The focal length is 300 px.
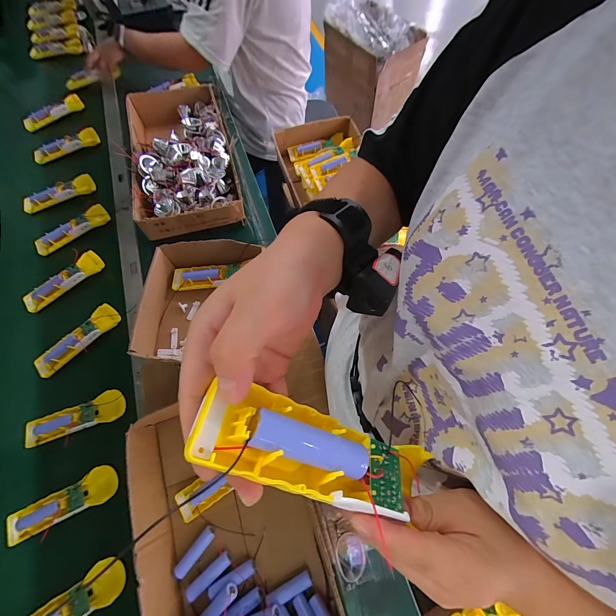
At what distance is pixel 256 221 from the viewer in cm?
68.5

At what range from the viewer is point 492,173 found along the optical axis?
0.530 ft

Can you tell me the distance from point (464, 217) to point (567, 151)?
0.05 metres

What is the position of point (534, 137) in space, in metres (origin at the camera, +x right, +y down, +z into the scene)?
(0.112, -0.084, 0.147)

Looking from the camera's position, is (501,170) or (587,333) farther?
(501,170)

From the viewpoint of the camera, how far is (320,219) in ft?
0.71

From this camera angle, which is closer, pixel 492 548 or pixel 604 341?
pixel 604 341

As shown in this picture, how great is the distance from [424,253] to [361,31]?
168.0 centimetres

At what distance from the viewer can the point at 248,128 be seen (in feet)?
3.22

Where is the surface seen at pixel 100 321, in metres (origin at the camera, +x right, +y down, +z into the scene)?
(-0.403, 0.027, 0.579)

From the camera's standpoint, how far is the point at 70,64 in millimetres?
990

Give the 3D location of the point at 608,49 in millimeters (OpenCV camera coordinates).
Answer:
(126, -109, 125)

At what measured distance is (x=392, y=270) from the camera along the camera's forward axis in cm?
23.5

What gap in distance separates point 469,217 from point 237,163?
2.358ft

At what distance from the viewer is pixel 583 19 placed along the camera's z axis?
0.13 meters

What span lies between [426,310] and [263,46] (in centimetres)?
100.4

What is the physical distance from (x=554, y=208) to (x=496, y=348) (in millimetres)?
74

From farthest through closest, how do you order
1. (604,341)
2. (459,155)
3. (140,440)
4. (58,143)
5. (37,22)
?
(37,22) > (58,143) > (140,440) > (459,155) > (604,341)

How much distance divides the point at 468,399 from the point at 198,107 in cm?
94.6

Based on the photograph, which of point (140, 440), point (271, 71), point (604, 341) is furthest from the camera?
point (271, 71)

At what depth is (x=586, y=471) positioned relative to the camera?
0.14 m

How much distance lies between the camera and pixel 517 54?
6.14 inches

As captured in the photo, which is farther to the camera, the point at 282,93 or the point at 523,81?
the point at 282,93
